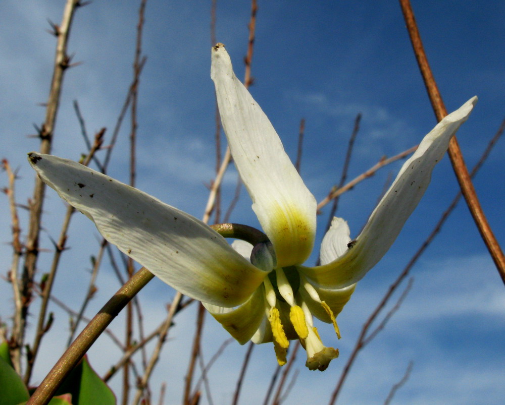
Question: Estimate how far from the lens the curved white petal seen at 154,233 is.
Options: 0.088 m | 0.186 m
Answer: 0.088 m

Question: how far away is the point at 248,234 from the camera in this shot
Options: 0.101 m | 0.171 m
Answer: 0.101 m

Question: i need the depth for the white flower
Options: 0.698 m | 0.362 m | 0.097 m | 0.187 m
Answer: 0.097 m

